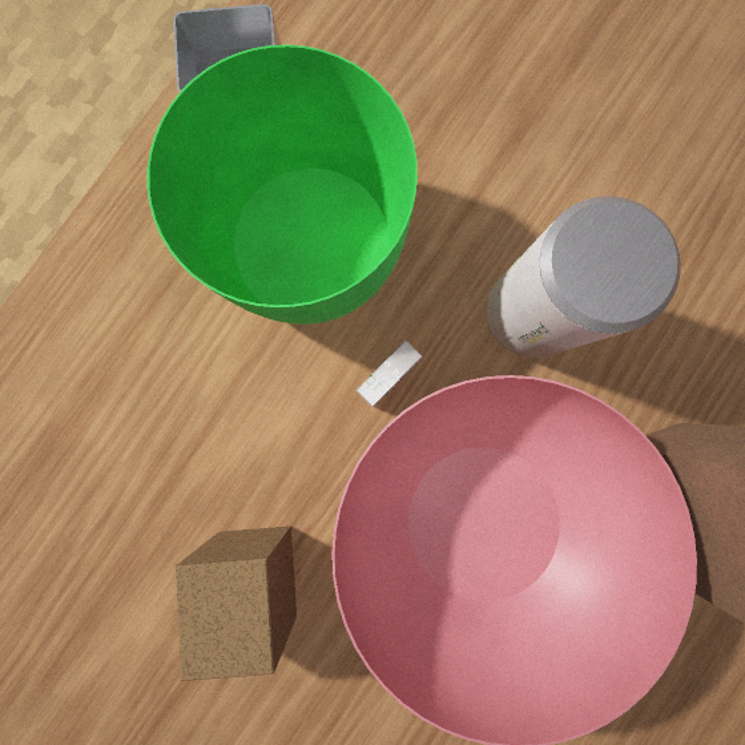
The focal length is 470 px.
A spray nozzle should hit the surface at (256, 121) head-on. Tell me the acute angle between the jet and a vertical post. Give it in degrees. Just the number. 85
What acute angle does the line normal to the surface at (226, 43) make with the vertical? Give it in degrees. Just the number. 88
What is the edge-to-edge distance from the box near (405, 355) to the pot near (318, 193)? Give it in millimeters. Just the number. 35
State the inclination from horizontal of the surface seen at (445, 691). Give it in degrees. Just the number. 70
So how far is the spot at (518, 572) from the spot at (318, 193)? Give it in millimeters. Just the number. 304
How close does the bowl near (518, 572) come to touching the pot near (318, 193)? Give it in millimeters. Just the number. 67
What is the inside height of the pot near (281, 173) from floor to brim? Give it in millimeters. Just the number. 104
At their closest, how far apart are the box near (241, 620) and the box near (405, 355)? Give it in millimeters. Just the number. 102
